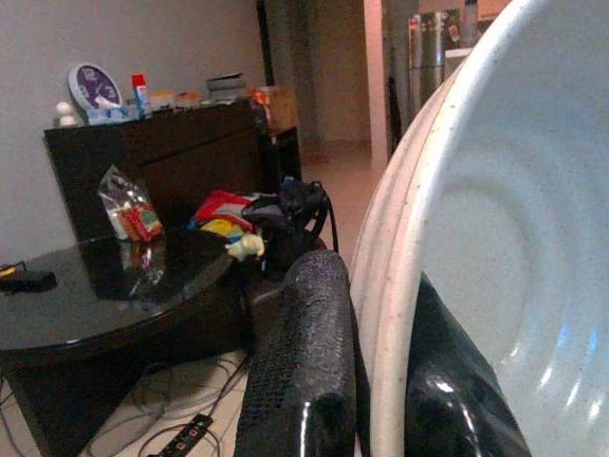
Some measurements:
Could you estimate how far the bowl near (x=529, y=217) is from the camera? Measure in centimetres. Number only. 12.3
Please determine how far apart the spot at pixel (x=87, y=446) and the spot at pixel (x=264, y=221) are. Measure in centimetres. Number only. 73.3
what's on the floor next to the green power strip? the power strip is black, not green, and there are loose cables on the floor around it.
Could you tell me how far apart the spot at pixel (x=482, y=164) and the bowl near (x=529, y=217) really are? Measure in centimetres. Number only. 2.4
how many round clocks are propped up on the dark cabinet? there's one round clock on the cabinet.
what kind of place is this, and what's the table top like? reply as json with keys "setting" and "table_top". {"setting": "inside a home", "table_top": "glossy black"}
